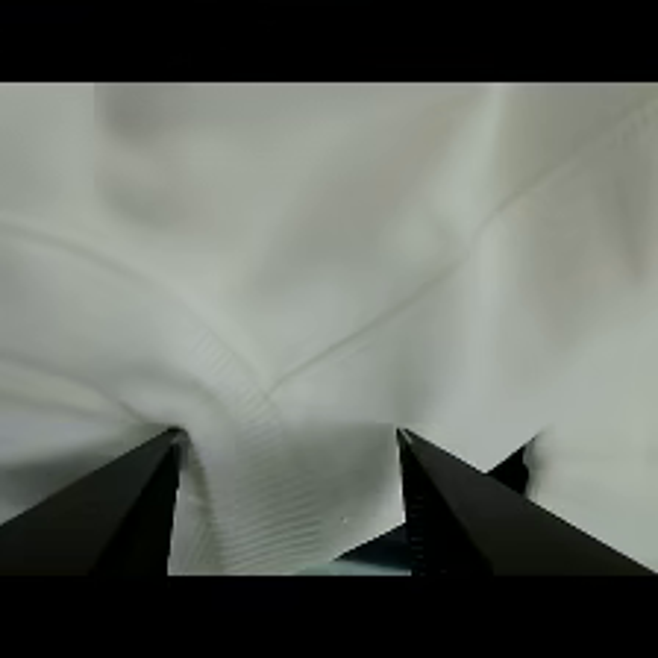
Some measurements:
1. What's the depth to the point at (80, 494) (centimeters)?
13.9 cm
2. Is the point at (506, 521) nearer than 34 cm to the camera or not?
yes
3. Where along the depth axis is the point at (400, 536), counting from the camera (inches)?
9.1 in
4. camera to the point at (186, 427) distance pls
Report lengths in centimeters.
19.3 cm
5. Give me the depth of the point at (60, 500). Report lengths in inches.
5.3 in
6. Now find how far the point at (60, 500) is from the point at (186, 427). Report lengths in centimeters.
6.1 cm
